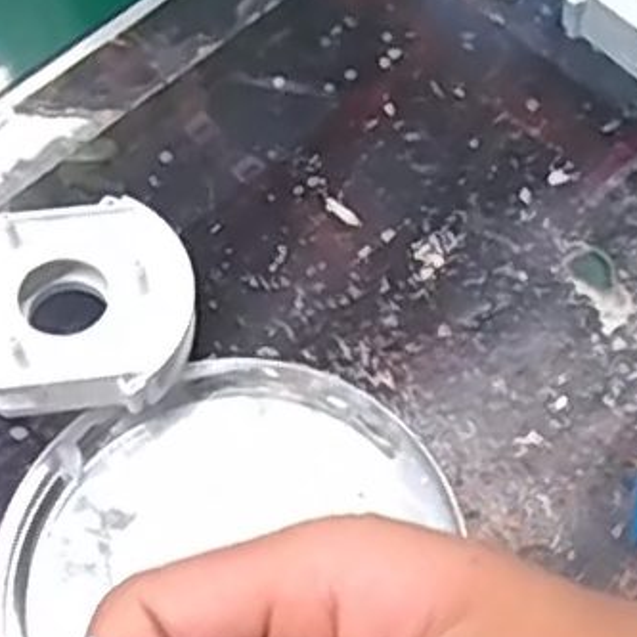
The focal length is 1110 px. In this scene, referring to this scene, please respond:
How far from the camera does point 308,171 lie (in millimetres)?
375

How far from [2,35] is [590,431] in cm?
88.5

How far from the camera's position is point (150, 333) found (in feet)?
1.028

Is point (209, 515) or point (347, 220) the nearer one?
point (209, 515)

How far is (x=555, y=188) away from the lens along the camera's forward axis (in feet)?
1.204

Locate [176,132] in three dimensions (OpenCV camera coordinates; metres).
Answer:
(-0.049, -0.063, 0.386)

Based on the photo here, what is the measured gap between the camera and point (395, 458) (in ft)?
1.047

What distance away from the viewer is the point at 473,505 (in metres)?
0.315

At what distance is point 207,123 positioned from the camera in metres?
0.388

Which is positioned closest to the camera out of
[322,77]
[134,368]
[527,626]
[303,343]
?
[527,626]

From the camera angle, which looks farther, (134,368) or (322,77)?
(322,77)

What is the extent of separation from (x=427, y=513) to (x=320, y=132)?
14.3cm

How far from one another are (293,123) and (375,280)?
0.069 m

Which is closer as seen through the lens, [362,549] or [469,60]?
[362,549]

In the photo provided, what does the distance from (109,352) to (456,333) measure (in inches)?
4.18

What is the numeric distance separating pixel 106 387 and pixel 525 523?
12.5 centimetres

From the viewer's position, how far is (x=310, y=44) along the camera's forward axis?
403 mm

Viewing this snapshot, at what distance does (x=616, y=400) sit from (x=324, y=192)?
4.59 inches

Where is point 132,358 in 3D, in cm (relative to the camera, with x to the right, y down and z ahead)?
(-5.2, 1.1, 30.9)

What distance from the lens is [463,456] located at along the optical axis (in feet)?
1.060

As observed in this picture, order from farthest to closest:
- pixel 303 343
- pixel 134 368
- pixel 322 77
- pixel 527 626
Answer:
pixel 322 77 > pixel 303 343 > pixel 134 368 > pixel 527 626

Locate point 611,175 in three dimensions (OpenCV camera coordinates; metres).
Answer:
(0.096, -0.047, 0.369)

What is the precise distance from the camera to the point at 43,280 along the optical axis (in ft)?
1.062
